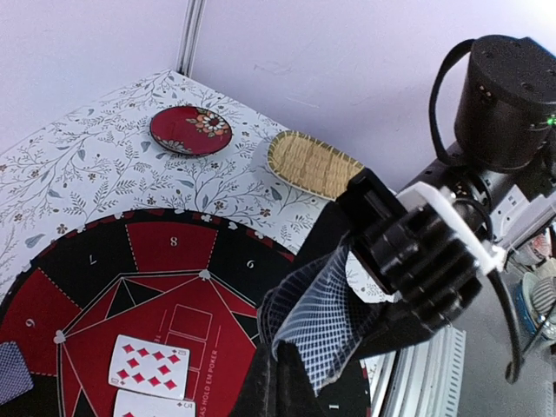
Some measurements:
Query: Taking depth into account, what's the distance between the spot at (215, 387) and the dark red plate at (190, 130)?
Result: 44.6 centimetres
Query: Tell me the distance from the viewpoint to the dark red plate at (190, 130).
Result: Around 54.5 centimetres.
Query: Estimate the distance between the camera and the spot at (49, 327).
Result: I'd say 25.1 centimetres.
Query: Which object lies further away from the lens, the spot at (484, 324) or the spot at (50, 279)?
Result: Probably the spot at (484, 324).
